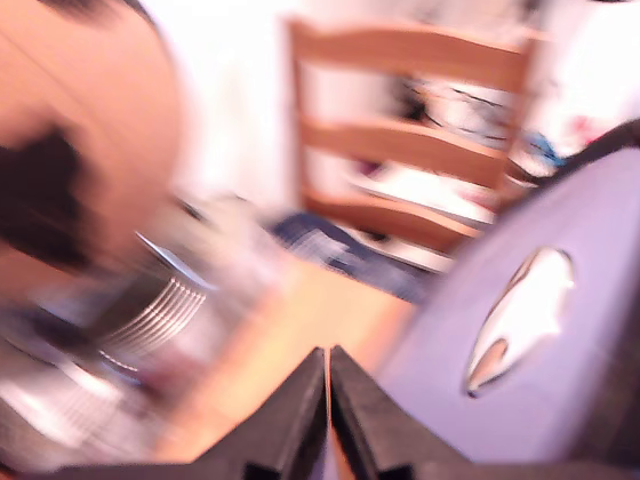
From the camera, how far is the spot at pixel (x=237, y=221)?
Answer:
approximately 21 in
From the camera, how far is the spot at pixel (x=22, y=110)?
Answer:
approximately 10 in
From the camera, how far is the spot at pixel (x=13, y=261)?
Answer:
approximately 12 in
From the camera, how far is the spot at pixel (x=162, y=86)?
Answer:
approximately 13 in
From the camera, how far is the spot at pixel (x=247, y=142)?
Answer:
approximately 32 in
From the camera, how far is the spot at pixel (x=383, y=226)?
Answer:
approximately 32 in
